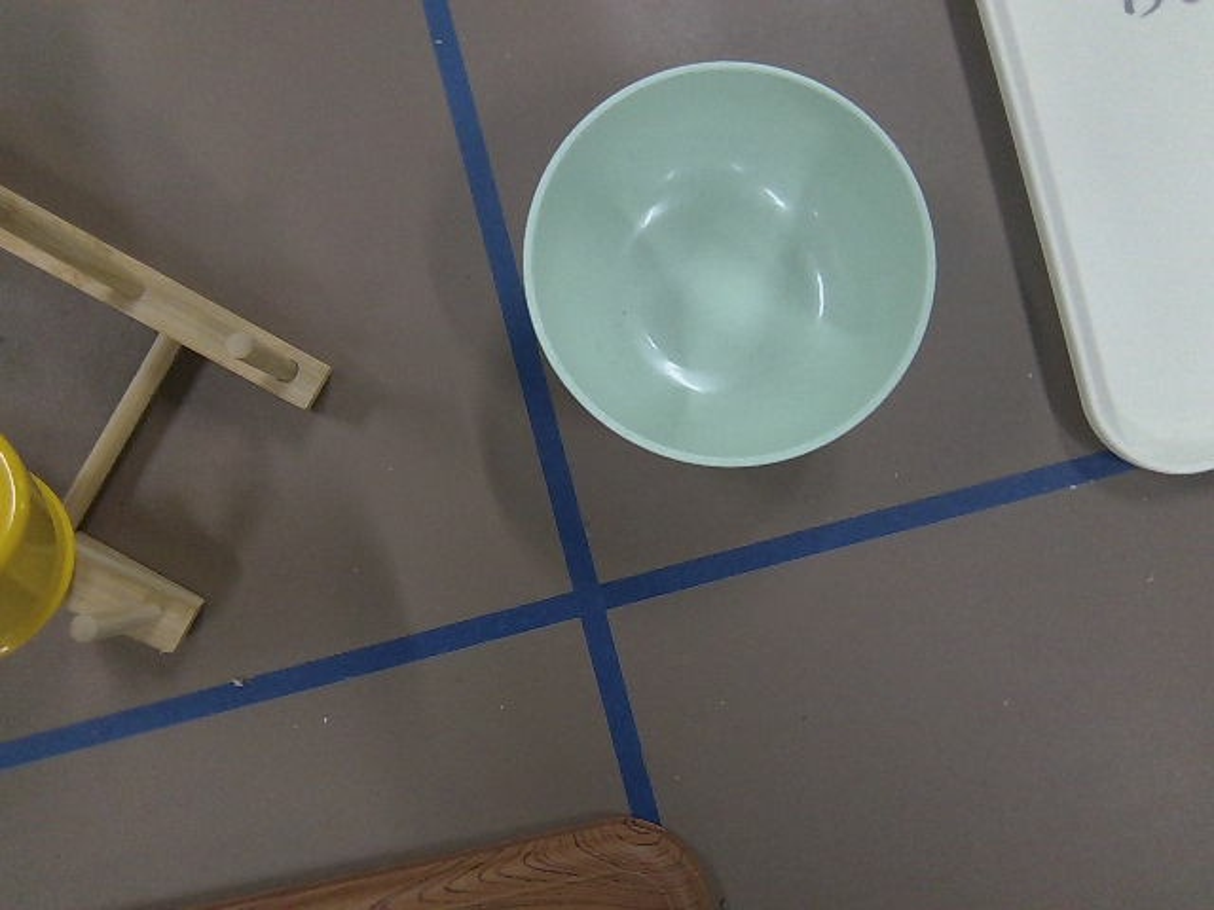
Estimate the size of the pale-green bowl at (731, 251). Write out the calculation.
True size ≈ 13.3 cm
Opposite edges: (524, 264), (934, 264)
Size in pixels = 934 - 524 = 410 px
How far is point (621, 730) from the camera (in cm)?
33.4
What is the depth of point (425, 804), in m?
0.33
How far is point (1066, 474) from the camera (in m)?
0.34
